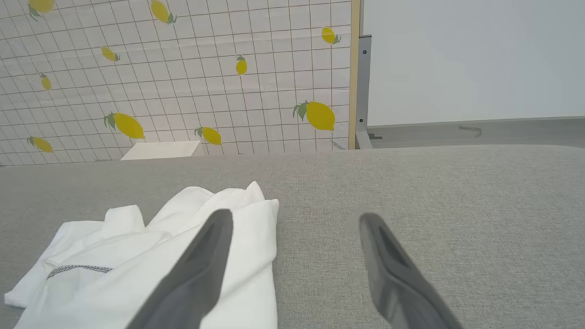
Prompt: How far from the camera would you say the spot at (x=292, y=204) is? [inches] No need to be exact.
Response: Approx. 14 inches

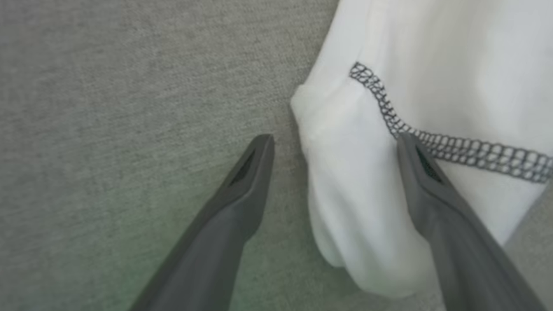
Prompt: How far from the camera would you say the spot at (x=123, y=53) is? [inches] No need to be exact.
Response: Approx. 5 inches

